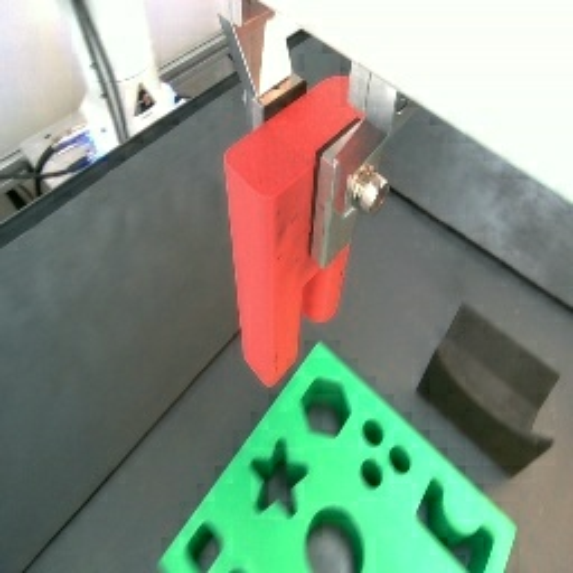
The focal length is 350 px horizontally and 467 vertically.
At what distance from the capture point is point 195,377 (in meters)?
0.44

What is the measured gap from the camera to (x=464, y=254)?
541 millimetres

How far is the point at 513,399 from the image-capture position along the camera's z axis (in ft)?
1.37

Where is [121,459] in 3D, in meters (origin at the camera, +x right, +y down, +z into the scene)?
(-0.178, 0.144, 0.392)

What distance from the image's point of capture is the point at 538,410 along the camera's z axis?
410 mm

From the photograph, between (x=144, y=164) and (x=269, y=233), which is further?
(x=144, y=164)

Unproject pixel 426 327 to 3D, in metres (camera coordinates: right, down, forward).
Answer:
(0.200, 0.040, 0.477)

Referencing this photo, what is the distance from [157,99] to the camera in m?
0.56

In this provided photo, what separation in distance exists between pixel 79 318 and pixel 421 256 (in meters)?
0.47

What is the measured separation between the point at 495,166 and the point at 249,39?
1.755 ft

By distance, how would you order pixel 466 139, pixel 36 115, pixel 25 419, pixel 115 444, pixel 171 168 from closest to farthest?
pixel 25 419, pixel 115 444, pixel 171 168, pixel 466 139, pixel 36 115

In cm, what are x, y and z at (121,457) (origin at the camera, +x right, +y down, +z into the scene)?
(-17.7, 14.2, 39.2)

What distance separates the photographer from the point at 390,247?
549 millimetres

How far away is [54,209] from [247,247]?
1.030ft

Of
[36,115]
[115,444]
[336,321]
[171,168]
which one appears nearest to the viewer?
[115,444]

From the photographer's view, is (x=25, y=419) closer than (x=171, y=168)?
Yes

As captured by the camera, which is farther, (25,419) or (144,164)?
(144,164)

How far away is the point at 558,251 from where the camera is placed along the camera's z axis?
1.596 feet

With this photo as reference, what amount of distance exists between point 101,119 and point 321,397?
1.531ft

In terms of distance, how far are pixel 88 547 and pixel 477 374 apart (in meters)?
0.47

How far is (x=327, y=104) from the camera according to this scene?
0.14 m

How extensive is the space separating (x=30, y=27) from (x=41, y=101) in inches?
3.97

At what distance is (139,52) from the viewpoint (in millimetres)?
513
